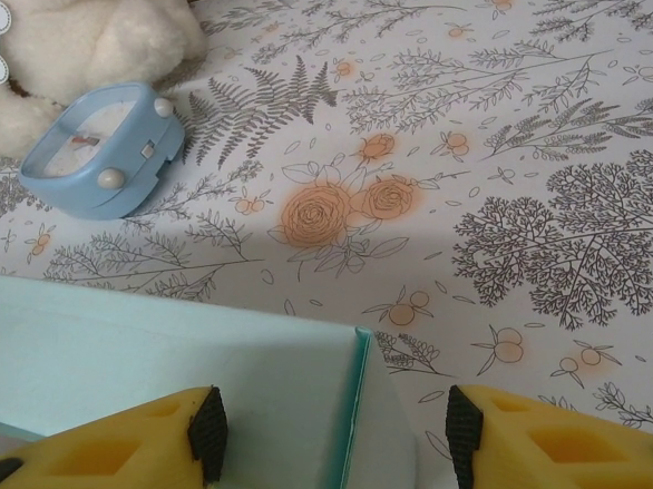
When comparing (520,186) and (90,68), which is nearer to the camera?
(520,186)

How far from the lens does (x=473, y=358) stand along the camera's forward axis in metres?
0.182

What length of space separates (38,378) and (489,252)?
7.10 inches

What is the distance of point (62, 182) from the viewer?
247 millimetres

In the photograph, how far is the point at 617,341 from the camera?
0.557 ft

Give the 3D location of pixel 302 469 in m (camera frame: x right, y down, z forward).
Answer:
(-0.005, 0.044, 0.084)

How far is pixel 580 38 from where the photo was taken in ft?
0.843

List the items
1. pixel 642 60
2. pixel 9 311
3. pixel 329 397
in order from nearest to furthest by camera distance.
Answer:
pixel 329 397 < pixel 9 311 < pixel 642 60

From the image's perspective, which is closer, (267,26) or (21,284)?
(21,284)

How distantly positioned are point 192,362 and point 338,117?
0.689ft

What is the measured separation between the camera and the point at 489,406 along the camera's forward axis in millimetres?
78

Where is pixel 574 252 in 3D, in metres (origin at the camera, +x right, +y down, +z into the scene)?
(0.111, 0.003, 0.193)

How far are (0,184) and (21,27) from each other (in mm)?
132

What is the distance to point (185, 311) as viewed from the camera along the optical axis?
116 millimetres

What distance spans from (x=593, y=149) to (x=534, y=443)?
198 mm

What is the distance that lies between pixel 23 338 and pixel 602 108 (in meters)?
0.274

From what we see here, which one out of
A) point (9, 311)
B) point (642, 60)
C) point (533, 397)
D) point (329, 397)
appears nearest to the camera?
point (329, 397)

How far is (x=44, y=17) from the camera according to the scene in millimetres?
284

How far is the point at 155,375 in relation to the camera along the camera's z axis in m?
0.107

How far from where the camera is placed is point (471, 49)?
27.8 cm

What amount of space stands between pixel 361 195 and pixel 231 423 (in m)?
0.168

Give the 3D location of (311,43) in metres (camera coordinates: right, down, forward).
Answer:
(-0.012, -0.153, 0.330)

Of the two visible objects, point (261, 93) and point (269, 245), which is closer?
point (269, 245)
